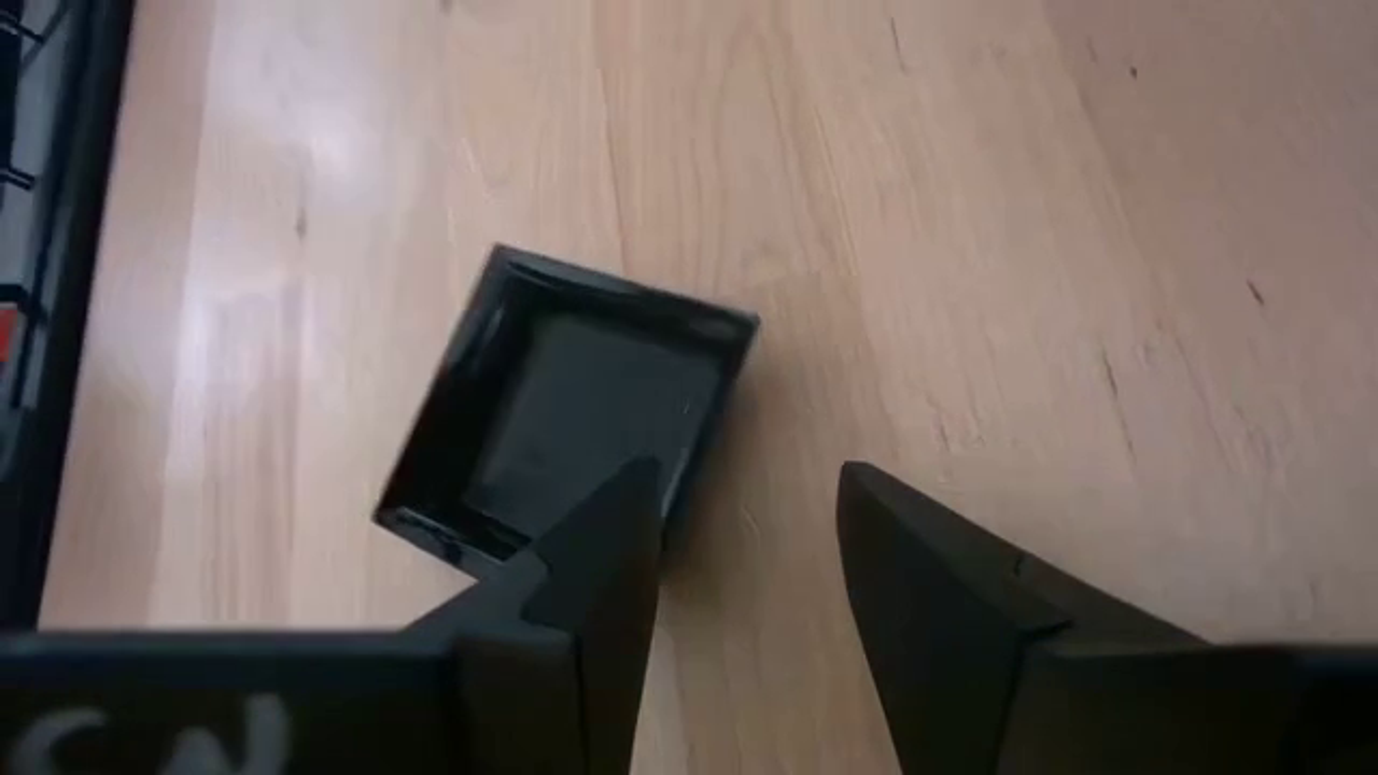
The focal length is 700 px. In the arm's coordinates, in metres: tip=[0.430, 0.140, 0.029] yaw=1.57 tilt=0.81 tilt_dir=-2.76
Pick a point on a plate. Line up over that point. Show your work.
Plate: pixel (687, 466)
Going straight down, the gripper lands at: (785, 532)
Offset right in the picture ~ -0.014 m
Offset up in the picture ~ 0.010 m
Picture right, in the arm's axes = (cos(yaw), sin(yaw)) = (cos(1.57), sin(1.57)) = (0.001, 1.000)
Picture up, in the arm's axes = (-sin(yaw), cos(yaw)) = (-1.000, 0.001)
Move = offset right * picture right + offset up * picture up = -0.014 * (0.001, 1.000) + 0.010 * (-1.000, 0.001) = (-0.010, -0.014) m
Goal = tip + move = (0.430, 0.140) + (-0.010, -0.014) = (0.420, 0.126) m
Distance to move = sqrt((-0.010)**2 + (-0.014)**2) = 0.017 m
Already lined up (within 0.02 m)? 0.017 < 0.02, so yes
